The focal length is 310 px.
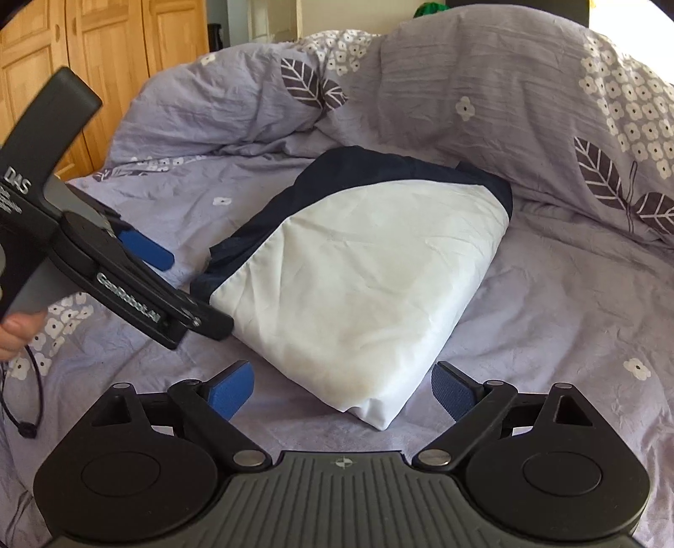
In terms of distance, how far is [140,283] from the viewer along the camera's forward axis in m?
0.142

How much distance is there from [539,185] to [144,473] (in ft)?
1.483

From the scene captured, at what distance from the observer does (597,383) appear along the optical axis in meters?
0.201

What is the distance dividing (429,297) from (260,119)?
44.6 cm

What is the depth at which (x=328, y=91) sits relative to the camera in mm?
427

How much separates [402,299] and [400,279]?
0.020m

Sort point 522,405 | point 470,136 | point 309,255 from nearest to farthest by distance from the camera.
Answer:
point 522,405
point 309,255
point 470,136

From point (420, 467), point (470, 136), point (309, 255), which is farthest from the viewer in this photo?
point (470, 136)

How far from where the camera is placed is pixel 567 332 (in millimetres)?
249

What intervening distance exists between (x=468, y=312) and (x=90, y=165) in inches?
68.55

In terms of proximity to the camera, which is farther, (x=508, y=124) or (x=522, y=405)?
(x=508, y=124)

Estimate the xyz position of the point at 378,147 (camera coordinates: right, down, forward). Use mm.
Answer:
(55, -233, 460)

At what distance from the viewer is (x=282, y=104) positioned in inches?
17.99

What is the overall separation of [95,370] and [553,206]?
1.835 feet

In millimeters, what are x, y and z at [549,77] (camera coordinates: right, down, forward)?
(250, -262, 250)

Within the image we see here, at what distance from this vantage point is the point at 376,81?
405mm

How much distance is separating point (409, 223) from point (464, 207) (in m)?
0.071

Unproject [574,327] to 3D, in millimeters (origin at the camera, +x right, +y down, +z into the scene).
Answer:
(231, 33, 252)

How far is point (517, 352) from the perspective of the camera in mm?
241

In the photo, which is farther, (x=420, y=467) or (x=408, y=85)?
(x=408, y=85)

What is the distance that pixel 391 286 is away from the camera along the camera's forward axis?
23.4cm

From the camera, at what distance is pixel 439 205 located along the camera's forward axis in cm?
28.6

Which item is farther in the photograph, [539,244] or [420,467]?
[539,244]
